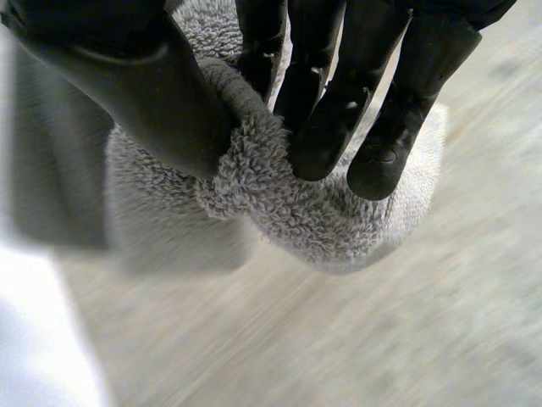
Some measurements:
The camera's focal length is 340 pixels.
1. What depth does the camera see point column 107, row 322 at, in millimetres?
683 mm.
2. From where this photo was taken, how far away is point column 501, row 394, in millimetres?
459 mm.
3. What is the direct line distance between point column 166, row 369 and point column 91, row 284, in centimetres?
27.4 cm.
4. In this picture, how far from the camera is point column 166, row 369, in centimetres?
60.5 cm.
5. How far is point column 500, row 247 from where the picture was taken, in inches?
21.1 in.
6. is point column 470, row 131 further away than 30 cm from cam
Yes.
